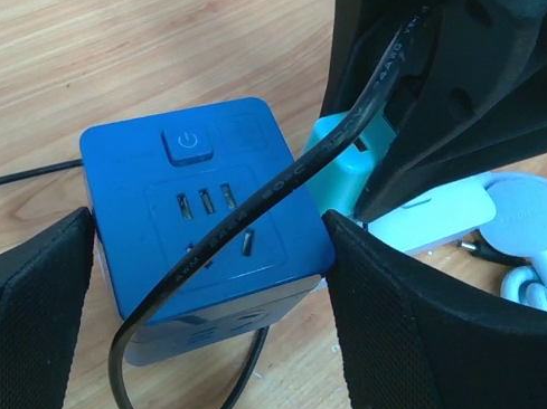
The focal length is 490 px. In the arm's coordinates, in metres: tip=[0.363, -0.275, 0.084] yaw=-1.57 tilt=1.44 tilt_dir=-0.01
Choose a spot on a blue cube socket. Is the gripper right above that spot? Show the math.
Blue cube socket: pixel (178, 164)
Spot straight below the gripper: (209, 219)
Error right in the picture ≈ -0.011 m
Error up in the picture ≈ 0.007 m
Picture right, in the arm's axes = (cos(yaw), sin(yaw)) = (cos(-1.57), sin(-1.57)) = (0.001, -1.000)
Picture up, in the arm's axes = (-sin(yaw), cos(yaw)) = (1.000, 0.001)
Move = error right · picture right + error up · picture up = -0.011 · (0.001, -1.000) + 0.007 · (1.000, 0.001) = (0.007, 0.011) m
Target = tip + move = (0.363, -0.275) + (0.007, 0.011) = (0.370, -0.264) m
Distance to move = √(0.007² + 0.011²) = 0.013 m
Lined up (within 0.02 m)? 0.013 < 0.02, so yes
